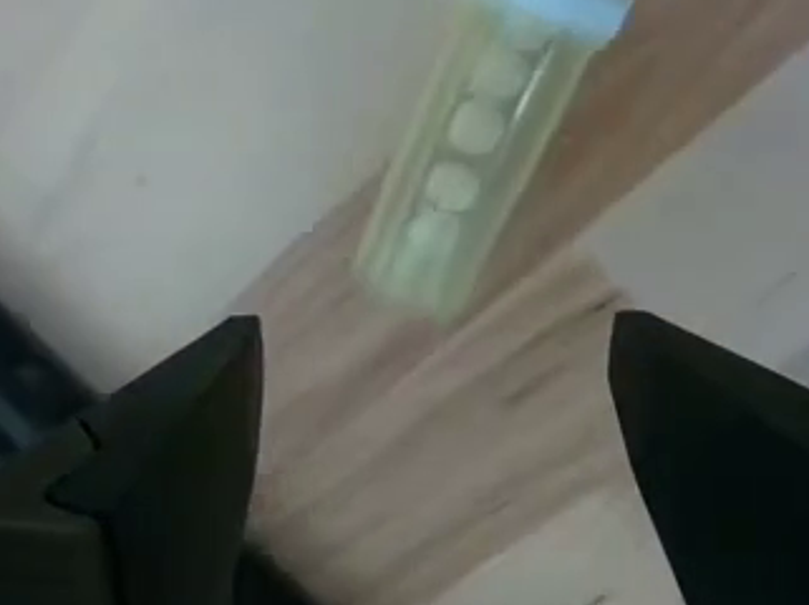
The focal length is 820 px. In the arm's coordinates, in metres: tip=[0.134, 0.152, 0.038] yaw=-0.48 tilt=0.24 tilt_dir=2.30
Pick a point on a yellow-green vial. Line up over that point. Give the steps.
Yellow-green vial: pixel (475, 160)
Where the gripper would land: (475, 239)
Error right in the image ≈ 0.000 m
Error up in the image ≈ 0.016 m
Image right, in the arm's axes = (cos(yaw), sin(yaw)) = (cos(-0.48), sin(-0.48)) = (0.887, -0.462)
Image up, in the arm's axes = (-sin(yaw), cos(yaw)) = (0.462, 0.887)
Move = error right × image right + error up × image up = 0.000 × (0.887, -0.462) + 0.016 × (0.462, 0.887) = (0.007, 0.014) m
New position = tip + move = (0.134, 0.152) + (0.007, 0.014) = (0.141, 0.166) m
Distance to move = √(0.007² + 0.014²) = 0.016 m
Lined up already (within 0.02 m)? 0.016 < 0.02, so yes
